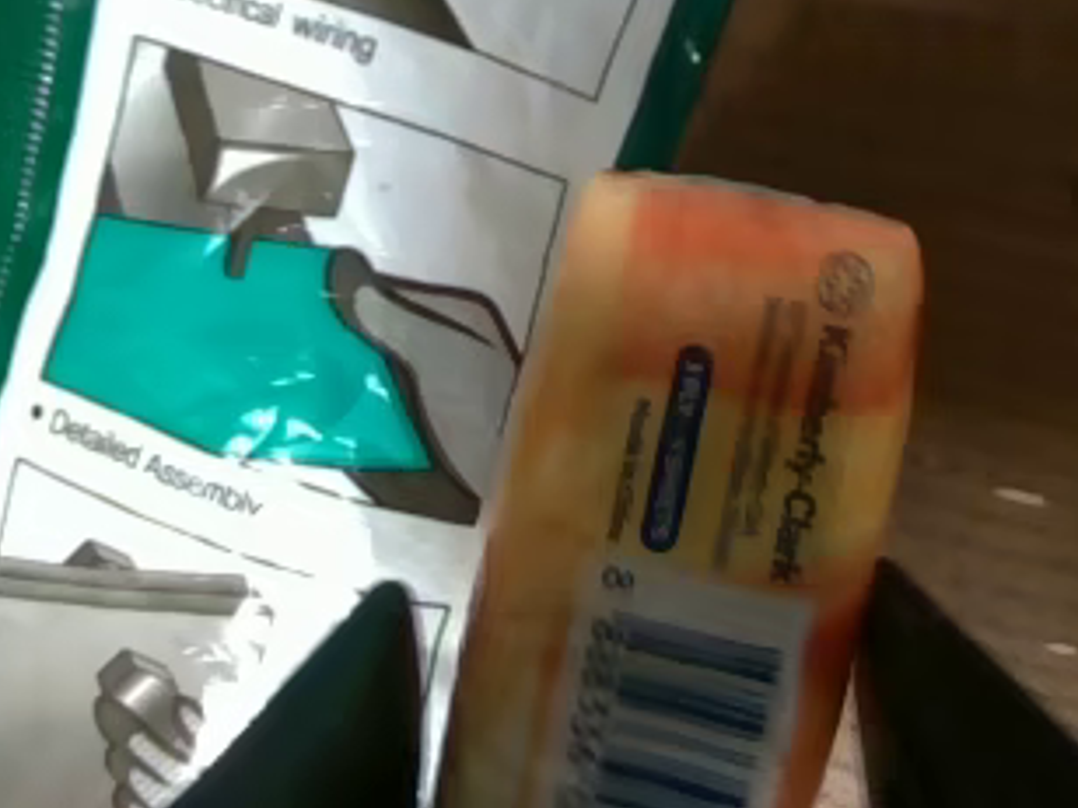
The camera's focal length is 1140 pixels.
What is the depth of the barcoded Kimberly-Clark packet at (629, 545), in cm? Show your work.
Real size ~ 2.7 cm
Edges: (487, 516), (864, 595)
Size in the image = sqrt((864 - 487)**2 + (595 - 516)**2) = 385 px
Distance = focal length * real size / size in the image = 1140 * 2.7 / 385 = 8.0 cm
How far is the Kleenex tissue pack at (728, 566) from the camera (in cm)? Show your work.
Real size ~ 2.7 cm
Edges: (487, 516), (864, 595)
Size in the image = sqrt((864 - 487)**2 + (595 - 516)**2) = 385 px
Distance = focal length * real size / size in the image = 1140 * 2.7 / 385 = 8.0 cm
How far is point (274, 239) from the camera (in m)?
0.116
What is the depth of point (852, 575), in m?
0.079
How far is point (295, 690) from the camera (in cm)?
7.3
